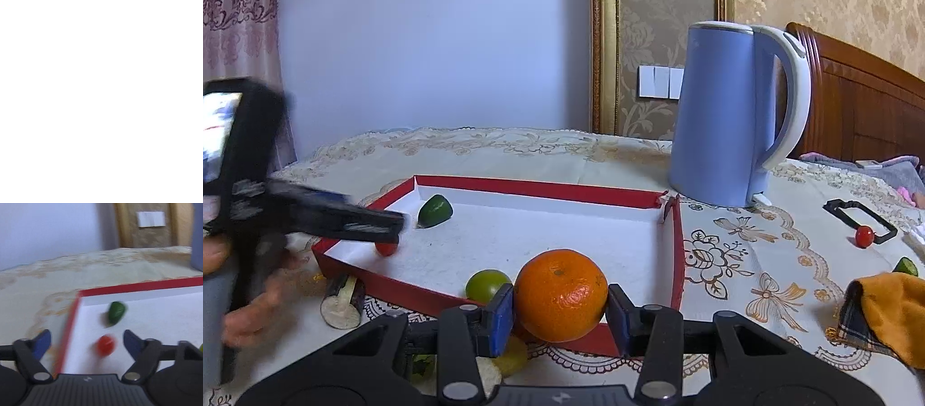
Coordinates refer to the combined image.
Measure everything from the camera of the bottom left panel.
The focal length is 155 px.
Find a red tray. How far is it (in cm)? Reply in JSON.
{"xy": [154, 284], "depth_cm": 27.9}
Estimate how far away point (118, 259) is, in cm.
51.2
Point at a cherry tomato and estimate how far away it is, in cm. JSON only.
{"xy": [105, 346], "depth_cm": 19.2}
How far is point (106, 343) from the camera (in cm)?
19.3
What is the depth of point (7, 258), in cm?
88.6
